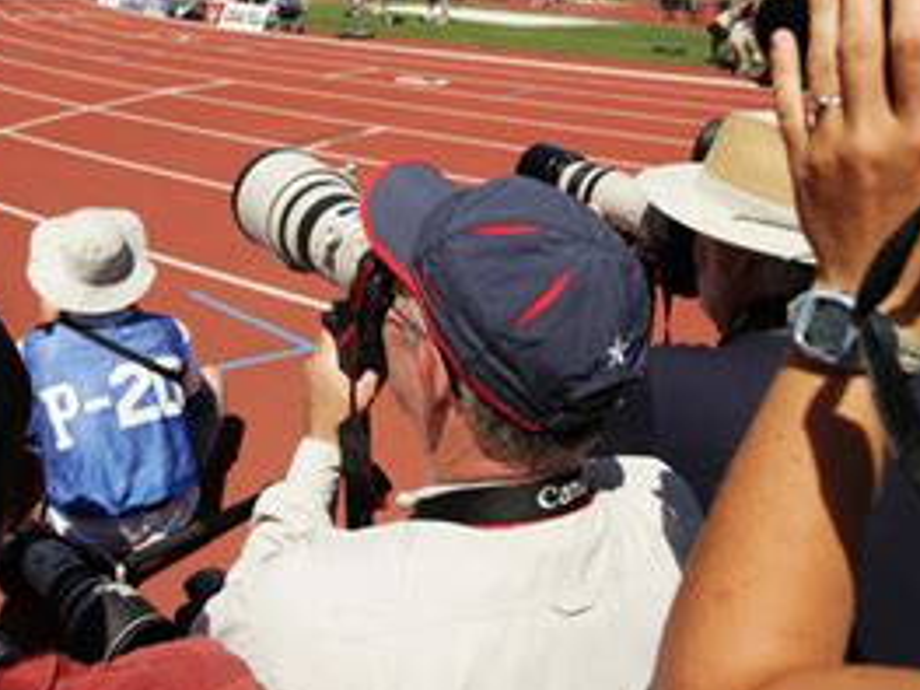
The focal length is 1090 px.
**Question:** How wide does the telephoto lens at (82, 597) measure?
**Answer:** 9.2 cm.

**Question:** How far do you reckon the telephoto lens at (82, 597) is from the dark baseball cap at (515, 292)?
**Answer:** 78.8 cm.

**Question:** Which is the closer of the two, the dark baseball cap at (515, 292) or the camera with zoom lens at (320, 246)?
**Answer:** The dark baseball cap.

